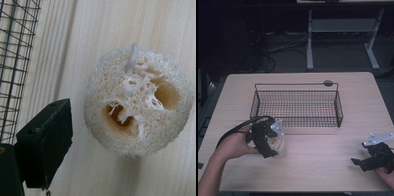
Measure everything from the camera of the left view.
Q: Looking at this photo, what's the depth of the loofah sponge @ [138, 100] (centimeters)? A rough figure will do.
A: ~10 centimeters.
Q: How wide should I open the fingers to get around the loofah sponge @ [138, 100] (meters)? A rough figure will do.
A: ~0.06 meters.
